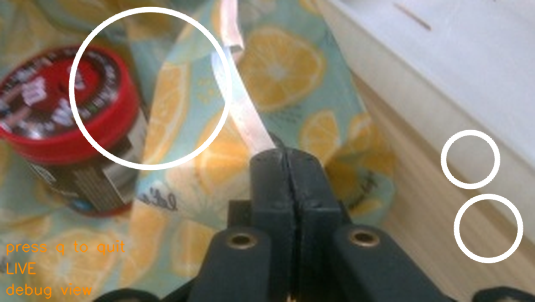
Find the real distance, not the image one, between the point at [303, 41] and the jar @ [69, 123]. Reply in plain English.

The Euclidean distance from the point at [303, 41] to the jar @ [69, 123] measures 12.3 centimeters.

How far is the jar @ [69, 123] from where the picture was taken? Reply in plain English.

The jar @ [69, 123] has a depth from the camera of 16.1 centimeters.

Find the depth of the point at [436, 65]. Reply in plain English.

From the viewpoint of this photo, the point at [436, 65] is 23.7 centimeters away.

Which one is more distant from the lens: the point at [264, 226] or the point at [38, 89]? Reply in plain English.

Between the point at [264, 226] and the point at [38, 89], the greater distance from the camera belongs to the point at [38, 89].

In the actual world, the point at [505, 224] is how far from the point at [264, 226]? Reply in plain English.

Between the point at [505, 224] and the point at [264, 226], the distance is 18.6 centimeters.

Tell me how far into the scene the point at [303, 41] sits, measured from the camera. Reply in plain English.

The camera sees the point at [303, 41] at a depth of 20.0 centimeters.

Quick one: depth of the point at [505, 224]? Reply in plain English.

Looking through the camera, the point at [505, 224] is about 20.9 centimeters away.

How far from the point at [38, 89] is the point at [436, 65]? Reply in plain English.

A string stretched from the point at [436, 65] to the point at [38, 89] would measure 22.5 centimeters.

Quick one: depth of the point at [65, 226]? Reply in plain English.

Measured from the camera, the point at [65, 226] is 20.2 centimeters away.

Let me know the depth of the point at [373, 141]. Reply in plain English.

The image puts the point at [373, 141] at a depth of 18.7 centimeters.

